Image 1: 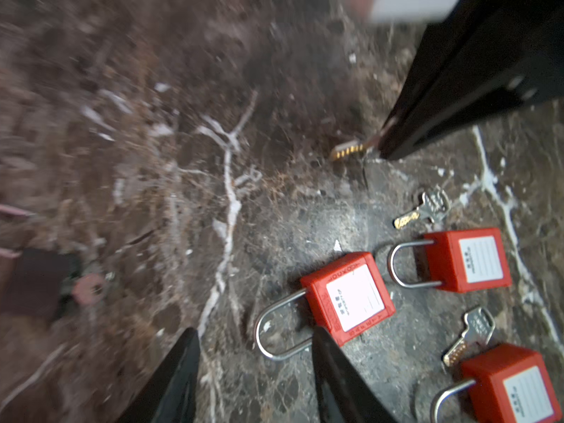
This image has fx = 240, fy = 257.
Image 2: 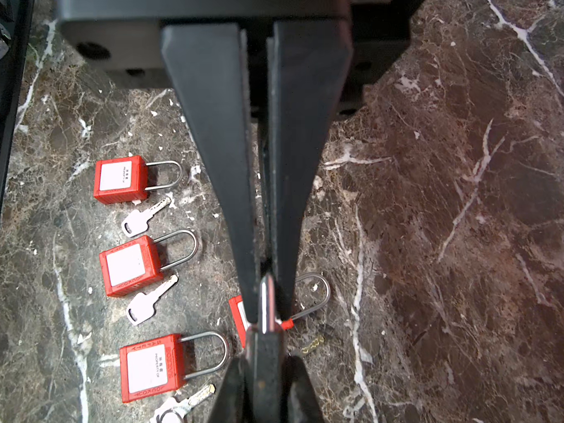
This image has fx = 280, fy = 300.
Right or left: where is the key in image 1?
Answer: Right
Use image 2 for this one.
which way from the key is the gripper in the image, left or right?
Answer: Right
